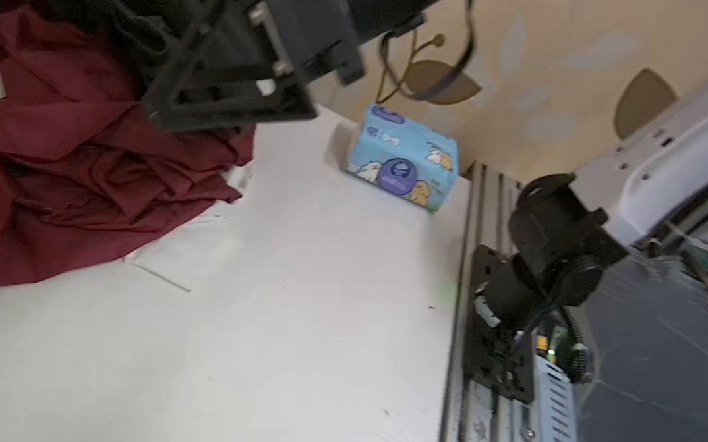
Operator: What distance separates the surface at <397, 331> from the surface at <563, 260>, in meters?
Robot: 0.157 m
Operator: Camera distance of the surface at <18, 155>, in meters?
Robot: 0.336 m
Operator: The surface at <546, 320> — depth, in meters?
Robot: 0.539 m
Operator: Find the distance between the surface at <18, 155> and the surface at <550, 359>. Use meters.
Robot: 0.546 m
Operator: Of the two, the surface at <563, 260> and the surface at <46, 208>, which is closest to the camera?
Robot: the surface at <46, 208>
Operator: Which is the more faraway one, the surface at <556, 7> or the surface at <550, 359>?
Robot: the surface at <556, 7>
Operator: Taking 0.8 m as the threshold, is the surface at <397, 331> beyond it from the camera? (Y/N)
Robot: N
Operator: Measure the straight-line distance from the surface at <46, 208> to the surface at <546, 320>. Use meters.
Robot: 0.526 m
